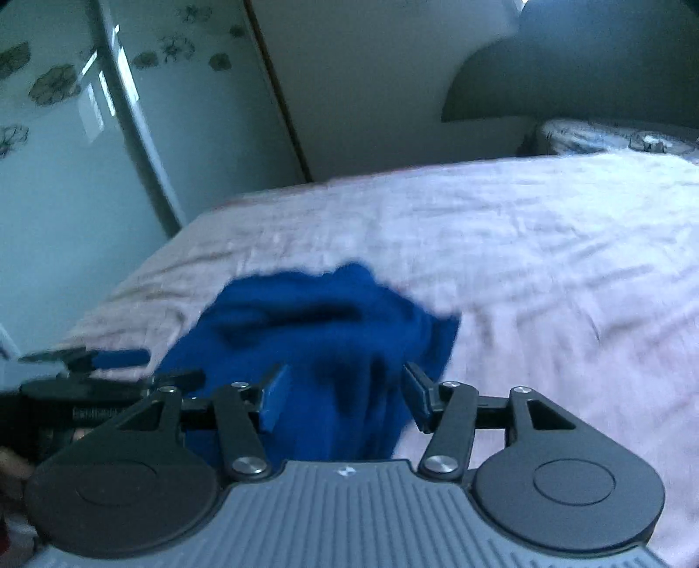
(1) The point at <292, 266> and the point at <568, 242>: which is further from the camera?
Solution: the point at <292, 266>
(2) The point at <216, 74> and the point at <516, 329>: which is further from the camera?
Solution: the point at <216, 74>
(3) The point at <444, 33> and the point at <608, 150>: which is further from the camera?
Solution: the point at <444, 33>
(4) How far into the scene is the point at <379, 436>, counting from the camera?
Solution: 5.9 in
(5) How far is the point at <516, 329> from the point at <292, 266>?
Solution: 10.6 in
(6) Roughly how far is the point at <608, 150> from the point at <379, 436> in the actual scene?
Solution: 31.1 in
